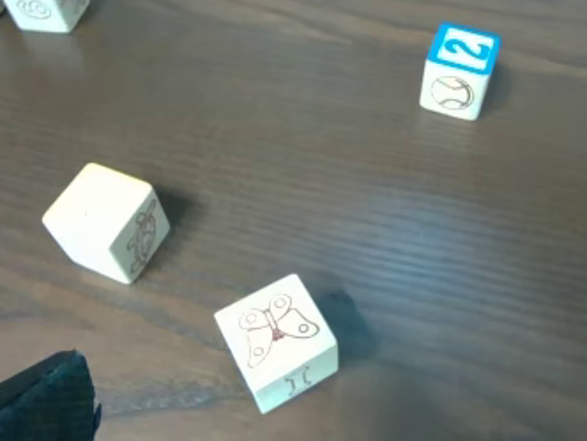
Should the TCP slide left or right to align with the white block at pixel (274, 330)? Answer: I'm going with left.
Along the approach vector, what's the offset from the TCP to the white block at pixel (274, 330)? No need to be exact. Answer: About 8cm along the axis.
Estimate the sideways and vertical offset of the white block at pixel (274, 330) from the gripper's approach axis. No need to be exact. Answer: The gripper should go 3cm left and 5cm down.
